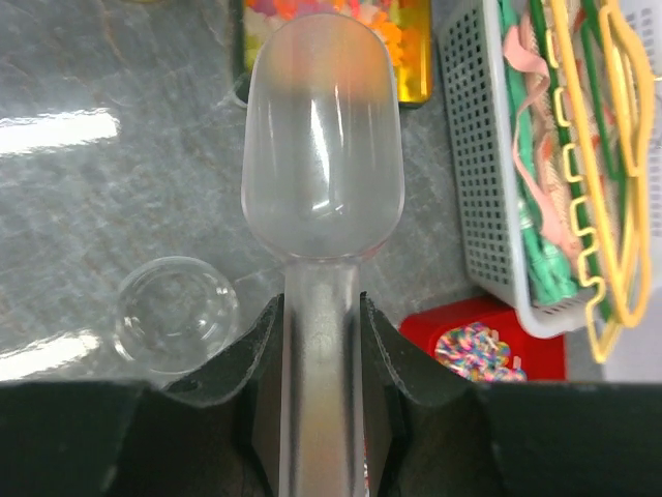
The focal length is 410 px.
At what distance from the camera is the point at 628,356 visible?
556 mm

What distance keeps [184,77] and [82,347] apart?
222 millimetres

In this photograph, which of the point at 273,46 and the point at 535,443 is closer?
the point at 535,443

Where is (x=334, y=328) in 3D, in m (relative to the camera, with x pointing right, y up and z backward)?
(0.002, -0.025, -0.130)

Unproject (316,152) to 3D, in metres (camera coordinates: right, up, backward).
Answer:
(-0.005, 0.033, -0.139)

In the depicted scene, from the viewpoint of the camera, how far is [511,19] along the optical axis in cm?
33.4

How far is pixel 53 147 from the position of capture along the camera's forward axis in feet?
0.932

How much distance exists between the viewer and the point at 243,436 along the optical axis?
6.1 centimetres

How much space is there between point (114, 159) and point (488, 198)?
0.318m

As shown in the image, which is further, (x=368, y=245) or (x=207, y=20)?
(x=207, y=20)

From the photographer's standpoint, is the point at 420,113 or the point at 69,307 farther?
the point at 420,113

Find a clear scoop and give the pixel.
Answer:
[322, 155]

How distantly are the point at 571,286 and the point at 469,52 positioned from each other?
228 millimetres

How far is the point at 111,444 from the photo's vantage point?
1.24 inches

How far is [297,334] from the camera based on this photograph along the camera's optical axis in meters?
0.130

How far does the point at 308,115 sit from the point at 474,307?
13.59 inches

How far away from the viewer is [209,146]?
330mm

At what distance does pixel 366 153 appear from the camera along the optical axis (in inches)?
5.64
